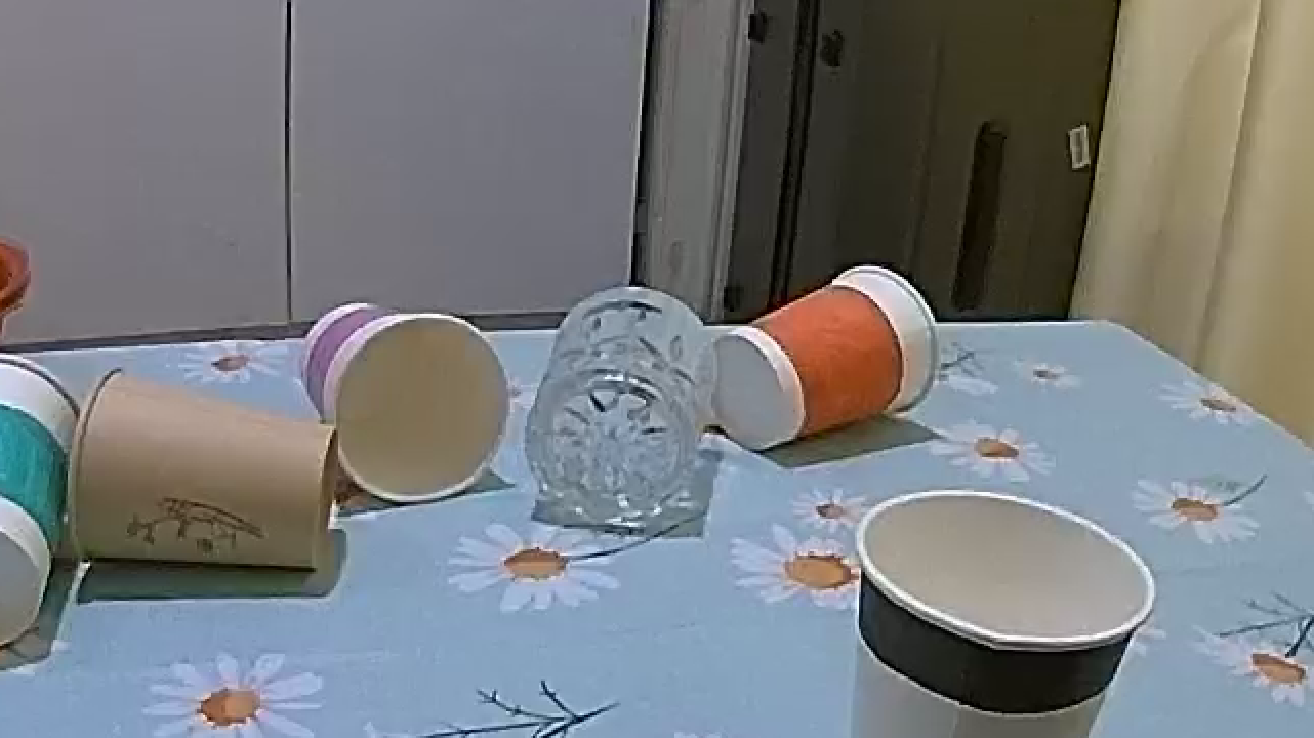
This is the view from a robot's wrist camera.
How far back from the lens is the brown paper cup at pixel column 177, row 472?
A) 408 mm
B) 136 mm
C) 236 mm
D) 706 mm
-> A
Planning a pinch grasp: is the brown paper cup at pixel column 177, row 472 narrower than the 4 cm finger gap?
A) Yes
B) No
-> B
